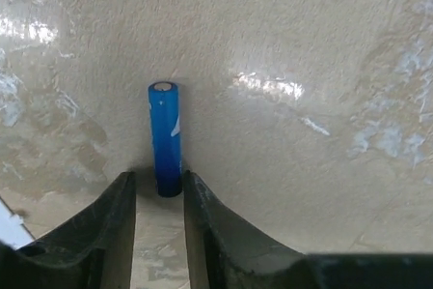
> In a straight line, how far is the blue battery located at 165,140 from the fingertips?
A: 23 millimetres
B: 46 millimetres
C: 92 millimetres
A
